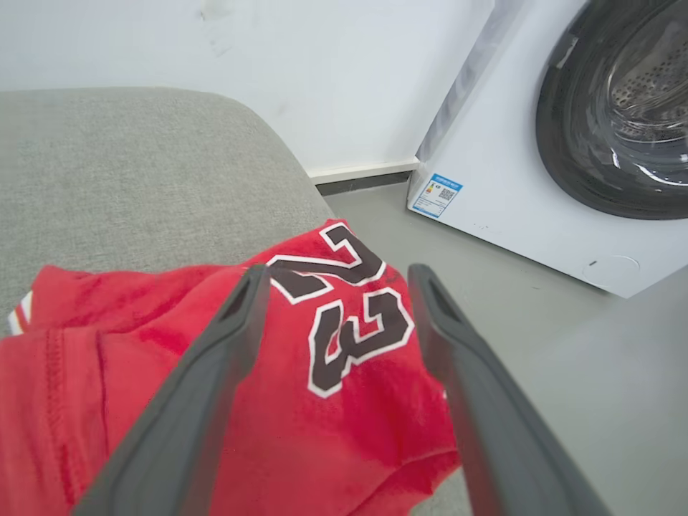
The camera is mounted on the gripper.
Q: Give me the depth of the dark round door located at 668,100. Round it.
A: 54 centimeters
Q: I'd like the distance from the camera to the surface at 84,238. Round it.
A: 19 centimeters
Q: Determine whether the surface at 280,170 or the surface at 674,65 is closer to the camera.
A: The surface at 280,170
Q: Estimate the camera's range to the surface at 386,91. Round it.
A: 65 centimeters
